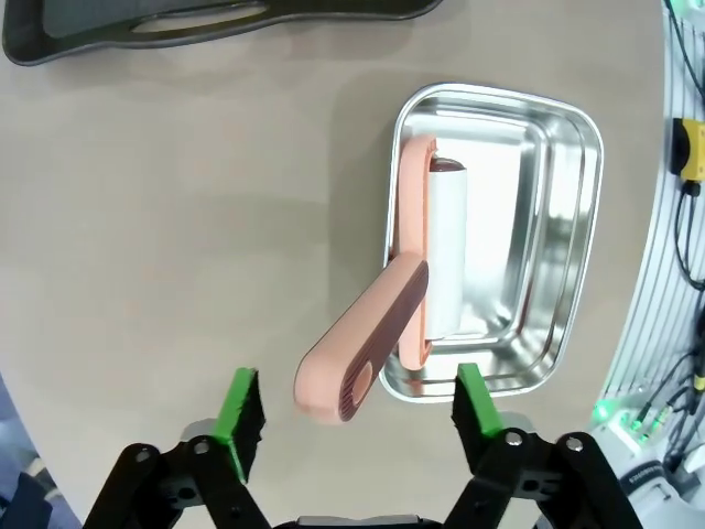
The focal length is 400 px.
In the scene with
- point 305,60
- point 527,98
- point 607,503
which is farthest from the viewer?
point 305,60

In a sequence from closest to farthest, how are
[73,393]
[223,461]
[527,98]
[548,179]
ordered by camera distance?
[223,461], [527,98], [548,179], [73,393]

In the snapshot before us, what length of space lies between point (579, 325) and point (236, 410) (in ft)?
0.98

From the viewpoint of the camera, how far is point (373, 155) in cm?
23.9

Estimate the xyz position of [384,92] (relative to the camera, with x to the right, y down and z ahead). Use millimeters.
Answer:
(21, -108, 226)

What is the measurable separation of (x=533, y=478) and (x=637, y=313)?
1.783 ft

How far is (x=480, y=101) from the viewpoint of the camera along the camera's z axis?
0.20 m

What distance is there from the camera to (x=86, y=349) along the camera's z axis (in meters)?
0.27

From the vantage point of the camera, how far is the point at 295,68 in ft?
0.71

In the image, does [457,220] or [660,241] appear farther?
[660,241]

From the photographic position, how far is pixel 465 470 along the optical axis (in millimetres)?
350

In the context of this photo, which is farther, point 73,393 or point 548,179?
point 73,393

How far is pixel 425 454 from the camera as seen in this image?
13.18 inches

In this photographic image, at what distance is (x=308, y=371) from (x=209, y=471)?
0.04 m

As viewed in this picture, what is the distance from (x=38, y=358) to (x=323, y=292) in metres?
0.26

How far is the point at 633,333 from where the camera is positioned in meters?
0.49

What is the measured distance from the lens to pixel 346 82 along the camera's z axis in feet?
0.73

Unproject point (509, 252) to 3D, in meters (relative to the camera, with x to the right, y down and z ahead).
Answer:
(0.113, -0.013, 0.270)

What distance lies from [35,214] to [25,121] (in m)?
0.07

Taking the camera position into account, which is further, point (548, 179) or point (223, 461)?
point (548, 179)

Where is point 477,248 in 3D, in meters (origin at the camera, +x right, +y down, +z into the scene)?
(0.088, -0.015, 0.267)

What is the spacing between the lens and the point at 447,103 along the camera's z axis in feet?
0.68

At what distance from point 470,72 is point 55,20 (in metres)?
0.28
